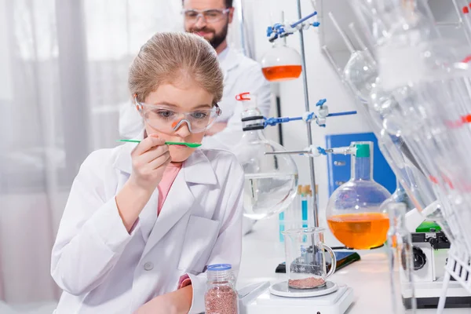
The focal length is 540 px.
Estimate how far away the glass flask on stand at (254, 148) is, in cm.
160.7
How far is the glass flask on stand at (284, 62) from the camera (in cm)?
186.9
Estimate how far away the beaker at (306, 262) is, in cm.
109.8
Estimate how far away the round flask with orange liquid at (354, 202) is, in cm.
131.6
